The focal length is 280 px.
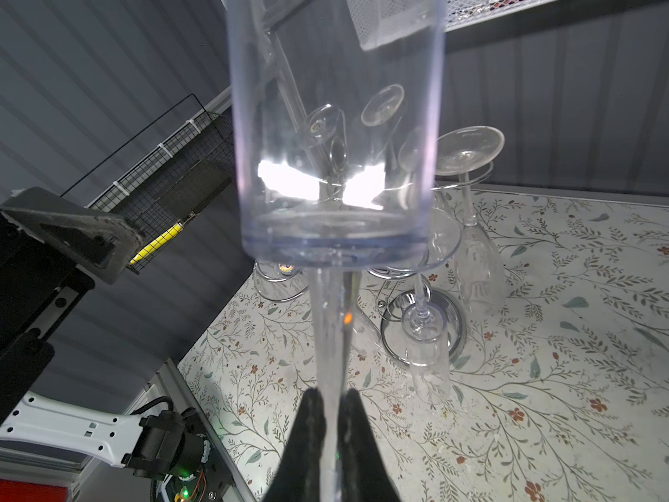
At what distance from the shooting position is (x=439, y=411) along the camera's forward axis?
0.425 m

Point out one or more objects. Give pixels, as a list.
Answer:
- wine glass rack (454, 321)

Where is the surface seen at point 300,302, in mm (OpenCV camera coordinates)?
(-85, 117, 688)

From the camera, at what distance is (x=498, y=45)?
1.503ft

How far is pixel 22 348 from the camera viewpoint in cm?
15.3

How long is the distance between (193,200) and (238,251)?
0.269 metres

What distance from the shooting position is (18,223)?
154 mm

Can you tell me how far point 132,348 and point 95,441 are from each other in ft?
1.116

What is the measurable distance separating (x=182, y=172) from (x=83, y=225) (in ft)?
2.039

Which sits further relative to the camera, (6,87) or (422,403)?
(6,87)

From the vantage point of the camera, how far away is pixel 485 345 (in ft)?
1.478

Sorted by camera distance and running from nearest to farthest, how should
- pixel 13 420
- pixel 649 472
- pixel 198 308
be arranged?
pixel 649 472 < pixel 13 420 < pixel 198 308

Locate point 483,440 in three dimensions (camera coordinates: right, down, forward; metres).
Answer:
(0.200, 0.238, 0.382)

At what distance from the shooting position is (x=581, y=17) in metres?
0.382

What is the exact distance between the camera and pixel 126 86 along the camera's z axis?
0.594 m

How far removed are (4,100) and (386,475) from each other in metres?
0.785

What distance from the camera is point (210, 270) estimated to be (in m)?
0.815

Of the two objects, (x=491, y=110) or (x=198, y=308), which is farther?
(x=198, y=308)
